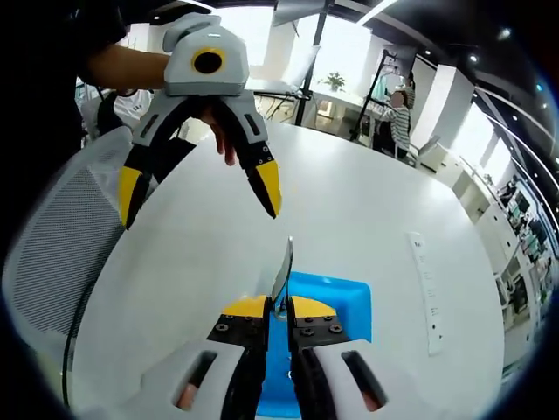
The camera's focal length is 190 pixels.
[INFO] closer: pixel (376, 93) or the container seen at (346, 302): container seen at (346, 302)
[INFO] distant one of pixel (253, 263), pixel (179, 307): pixel (253, 263)
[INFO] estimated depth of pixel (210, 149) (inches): 17.7
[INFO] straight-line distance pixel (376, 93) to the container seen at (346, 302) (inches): 72.3
